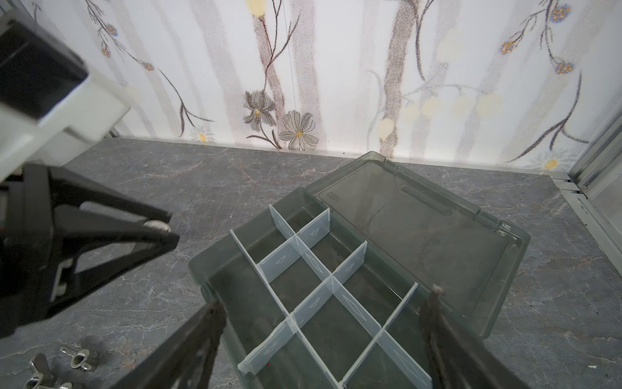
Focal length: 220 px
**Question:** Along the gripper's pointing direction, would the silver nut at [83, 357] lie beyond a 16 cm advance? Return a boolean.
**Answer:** False

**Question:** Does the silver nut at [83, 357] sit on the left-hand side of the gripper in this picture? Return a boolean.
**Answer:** True

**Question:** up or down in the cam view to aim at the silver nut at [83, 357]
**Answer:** Down

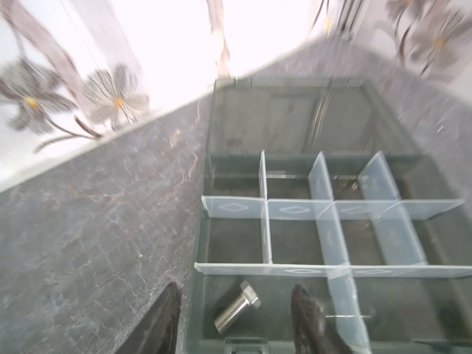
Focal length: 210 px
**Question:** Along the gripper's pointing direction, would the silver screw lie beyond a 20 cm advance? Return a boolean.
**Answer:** False

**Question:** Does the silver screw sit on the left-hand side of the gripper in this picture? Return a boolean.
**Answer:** False

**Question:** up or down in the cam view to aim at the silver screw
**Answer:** Down

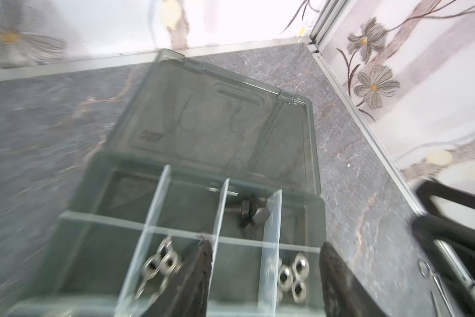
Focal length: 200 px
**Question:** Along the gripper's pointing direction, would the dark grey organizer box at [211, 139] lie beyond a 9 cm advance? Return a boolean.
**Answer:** True

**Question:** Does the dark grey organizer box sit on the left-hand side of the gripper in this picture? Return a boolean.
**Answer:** True

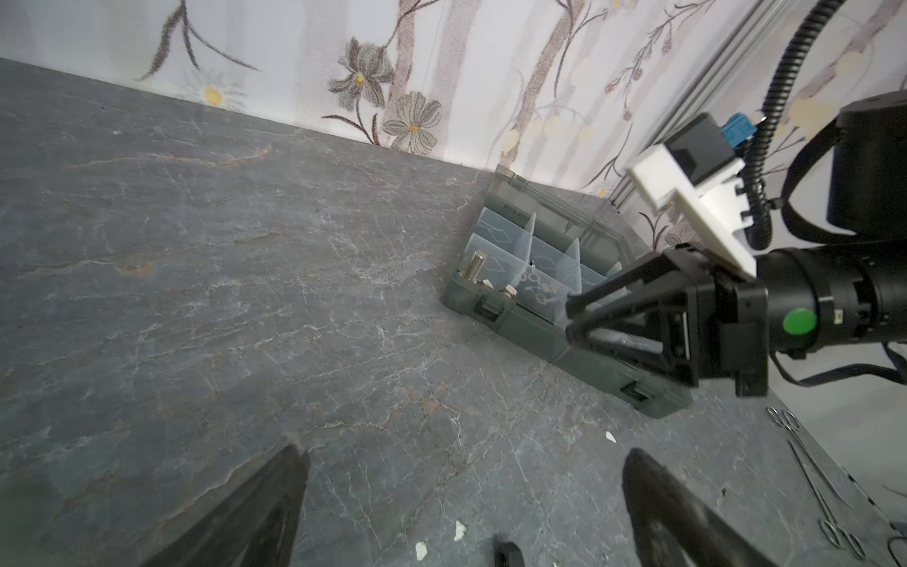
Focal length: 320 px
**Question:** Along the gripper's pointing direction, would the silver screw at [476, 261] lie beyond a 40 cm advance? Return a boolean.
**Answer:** False

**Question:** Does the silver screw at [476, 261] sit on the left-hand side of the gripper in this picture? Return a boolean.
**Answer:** False

